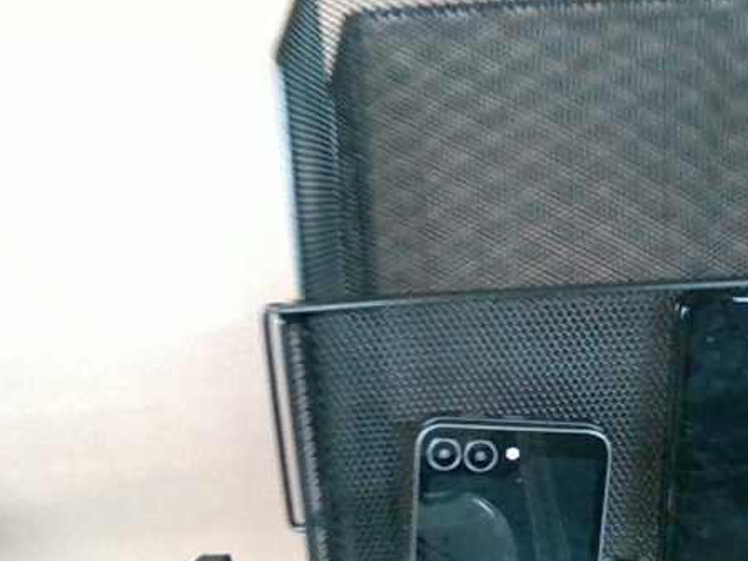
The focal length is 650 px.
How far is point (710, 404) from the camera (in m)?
0.235
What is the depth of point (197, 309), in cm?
37.0
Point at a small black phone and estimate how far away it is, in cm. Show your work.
Pixel: (508, 488)
Edge pixels: (414, 522), (603, 528)
Apparent size = √((603 − 414)² + (528 − 522)²) = 189 px
Physical size ≈ 7.2 cm
Depth = focal length × physical size / apparent size = 650 × 7.2 / 189 = 24.8 cm
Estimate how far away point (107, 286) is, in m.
0.368
